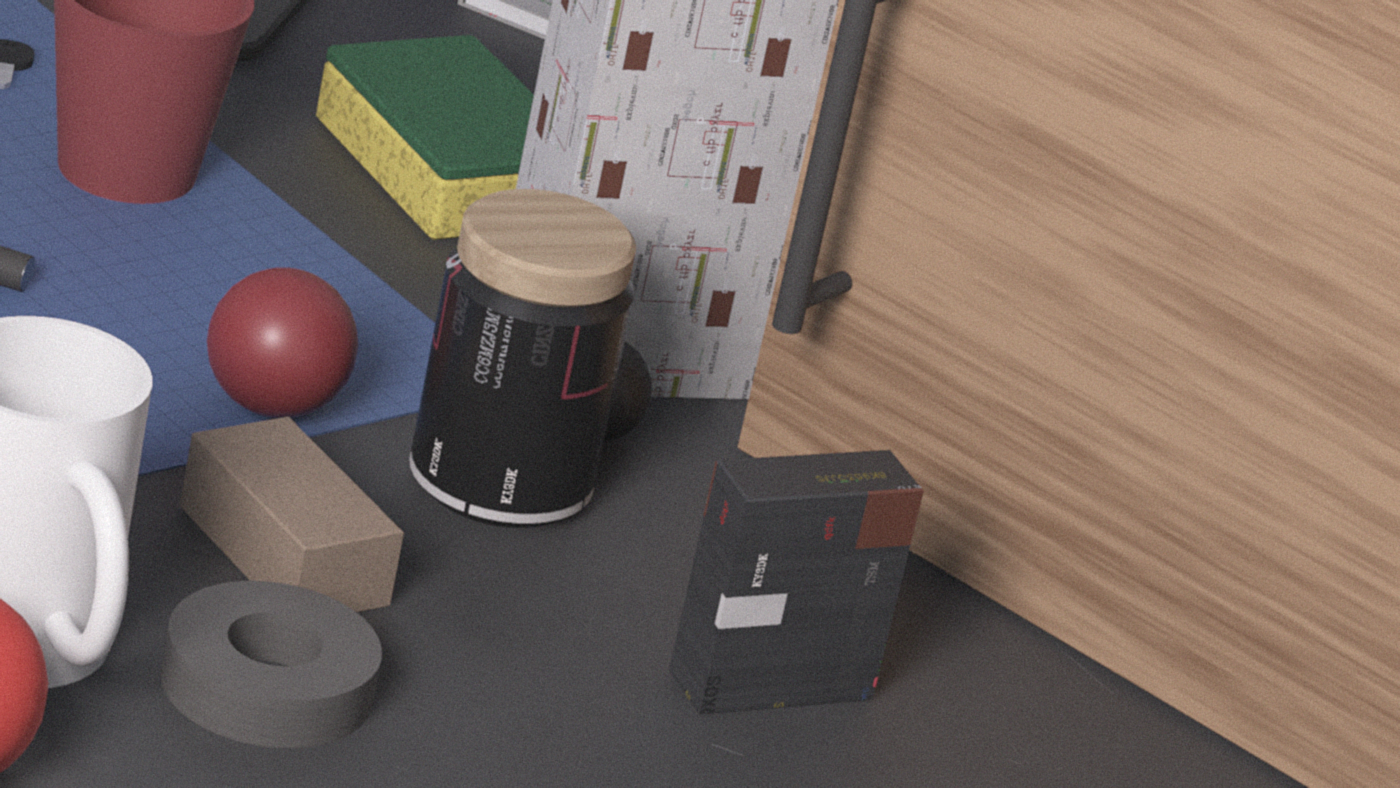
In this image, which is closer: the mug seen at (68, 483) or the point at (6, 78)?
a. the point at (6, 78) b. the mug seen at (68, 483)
b.
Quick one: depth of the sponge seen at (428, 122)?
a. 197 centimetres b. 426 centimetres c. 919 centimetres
a.
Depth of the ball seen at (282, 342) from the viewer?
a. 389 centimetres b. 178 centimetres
b.
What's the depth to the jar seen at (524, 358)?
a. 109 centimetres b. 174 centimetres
b.
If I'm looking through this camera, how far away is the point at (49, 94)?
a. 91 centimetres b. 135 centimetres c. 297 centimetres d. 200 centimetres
d.
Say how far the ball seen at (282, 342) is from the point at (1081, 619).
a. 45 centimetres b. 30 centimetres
b.
